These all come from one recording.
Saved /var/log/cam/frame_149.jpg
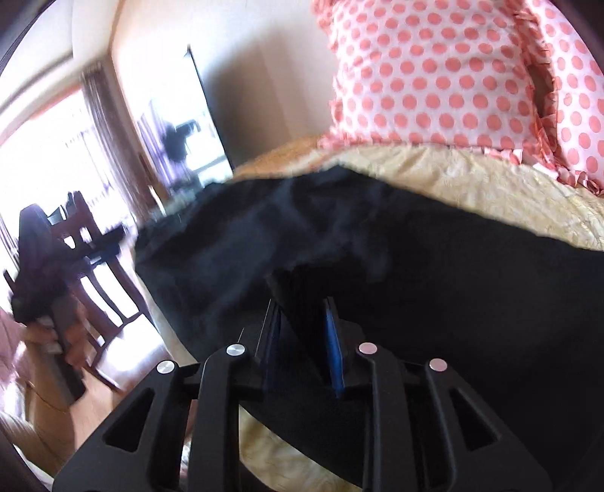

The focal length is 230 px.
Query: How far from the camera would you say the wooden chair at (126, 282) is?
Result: Around 59 cm.
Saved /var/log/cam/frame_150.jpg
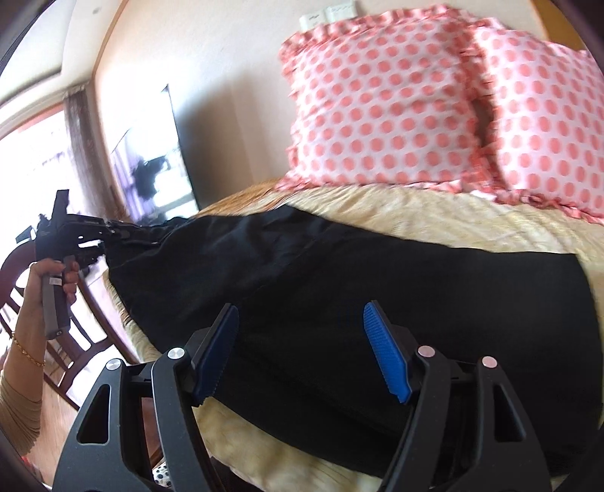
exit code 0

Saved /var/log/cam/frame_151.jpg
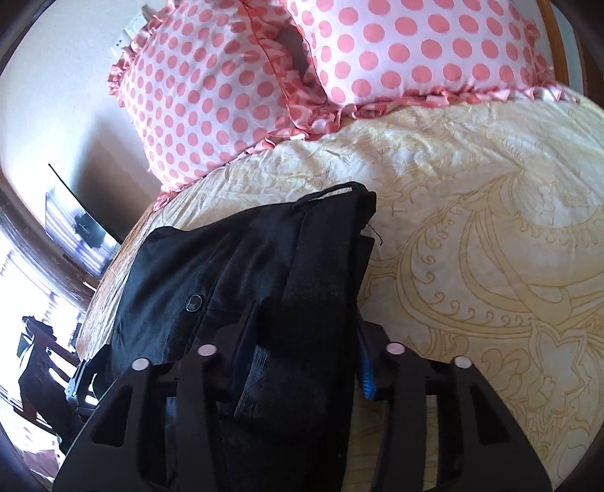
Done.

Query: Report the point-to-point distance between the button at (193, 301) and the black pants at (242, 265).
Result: Around 5 cm.
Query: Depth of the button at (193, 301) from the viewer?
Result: Around 16 cm.
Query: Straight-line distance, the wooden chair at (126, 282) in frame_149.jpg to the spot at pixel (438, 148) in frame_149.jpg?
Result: Around 89 cm.
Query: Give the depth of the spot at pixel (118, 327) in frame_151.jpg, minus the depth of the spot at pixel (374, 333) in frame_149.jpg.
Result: 9 cm.
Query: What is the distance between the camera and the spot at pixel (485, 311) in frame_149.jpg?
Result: Around 11 cm.
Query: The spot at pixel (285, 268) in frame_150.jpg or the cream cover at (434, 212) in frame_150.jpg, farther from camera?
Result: The cream cover at (434, 212) in frame_150.jpg.
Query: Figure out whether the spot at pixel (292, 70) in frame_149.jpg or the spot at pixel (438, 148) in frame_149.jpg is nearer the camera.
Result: The spot at pixel (438, 148) in frame_149.jpg.
